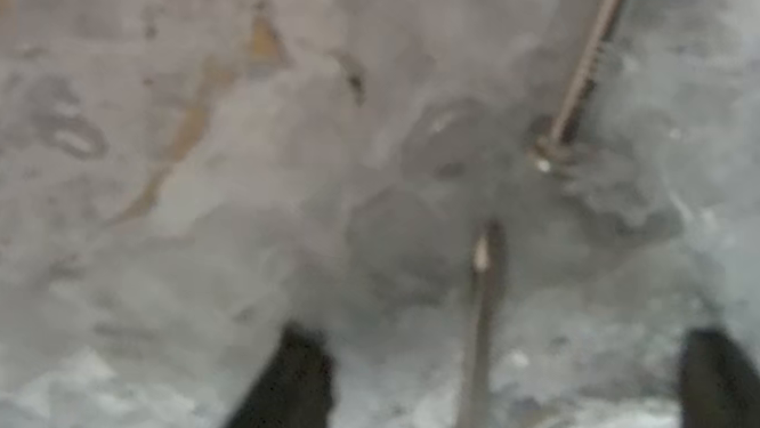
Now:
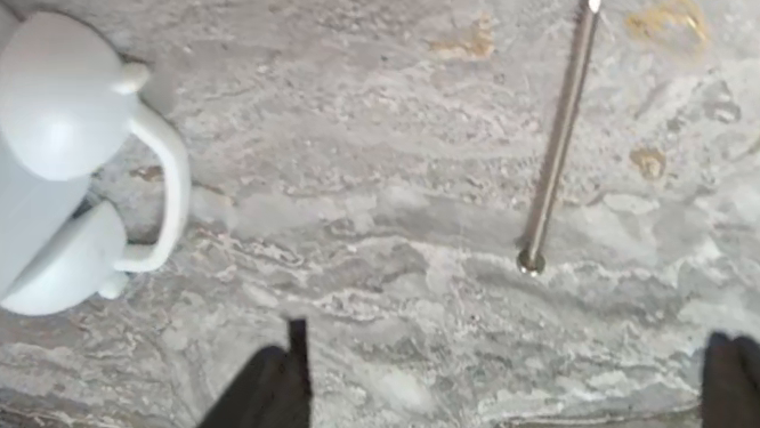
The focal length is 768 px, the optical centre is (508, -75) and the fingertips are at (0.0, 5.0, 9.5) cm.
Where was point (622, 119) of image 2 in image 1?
out of view
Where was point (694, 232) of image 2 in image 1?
[60, 336]
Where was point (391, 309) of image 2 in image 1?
out of view
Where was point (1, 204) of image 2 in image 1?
out of view
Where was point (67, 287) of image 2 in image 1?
out of view
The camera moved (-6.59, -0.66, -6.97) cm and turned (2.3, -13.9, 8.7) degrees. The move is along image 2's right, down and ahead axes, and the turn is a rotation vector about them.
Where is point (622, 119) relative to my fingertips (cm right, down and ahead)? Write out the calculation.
In image 1: out of view, so can't triangulate
Depth ≈ 16.3 cm
Right of the camera ≈ 2.4 cm
Down from the camera ≈ 3.8 cm
Offset = (right, down, depth) − fingertips = (2.4, 3.8, 16.3) − (0.0, 5.0, 9.5) = (2.4, -1.2, 6.8) cm
Between the fingers? no
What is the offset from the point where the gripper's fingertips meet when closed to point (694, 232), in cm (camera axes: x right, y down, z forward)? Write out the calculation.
In image 1: (60, 336)
Lens distortion: small
Without the rotation = (60, 336) rotated by (-2.3, 13.9, -8.7) degrees = (337, 382)
Parallax in x = 337 − 694 = -357 px
Pixels from centre = 337 − 508 = -171 px
Depth = (focal length × move right − pixels from centre × move ahead) / parallax = (768 × (-6.59) − (-171) × (-6.97)) / (-357) = (-5061.12 − 1191.87) / (-357) = -6252.99 / (-357) = 17.5 cm
Right of the camera ≈ 4.2 cm
Down from the camera ≈ 6.5 cm
Offset = (right, down, depth) − fingertips = (4.2, 6.5, 17.5) − (0.0, 5.0, 9.5) = (4.2, 1.5, 8.0) cm
Between the fingers? no
